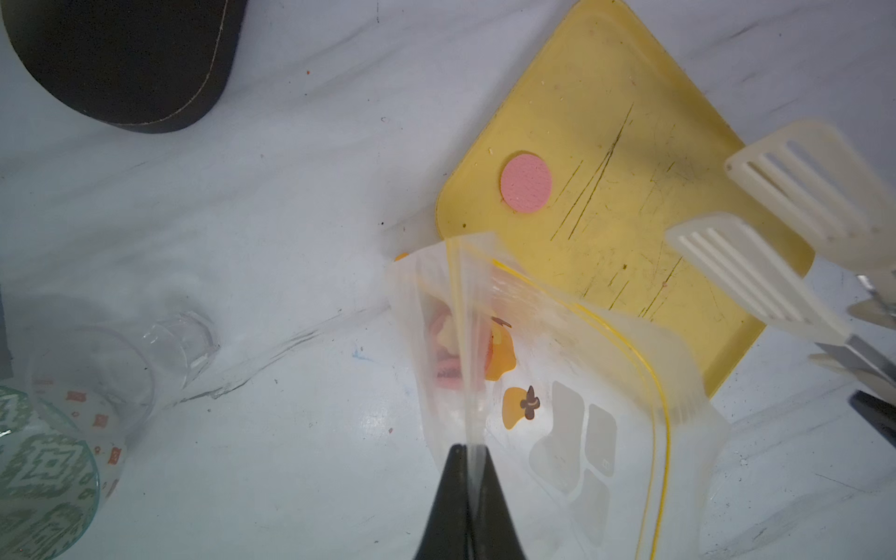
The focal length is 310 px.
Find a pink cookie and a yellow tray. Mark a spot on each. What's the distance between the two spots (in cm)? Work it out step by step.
Pink cookie: at (527, 173), depth ≈ 25.1 cm
Yellow tray: at (605, 108), depth ≈ 25.5 cm
Offset in the image plane ≈ 8.2 cm
Depth offset = 25.5 - 25.1 = 0.4 cm
Total distance = √(offset in the image plane² + depth offset²) = √(8.2² + 0.4²) = 8.2 cm
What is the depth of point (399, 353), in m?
0.26
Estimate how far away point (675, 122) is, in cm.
26.5
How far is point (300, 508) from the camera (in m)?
0.27
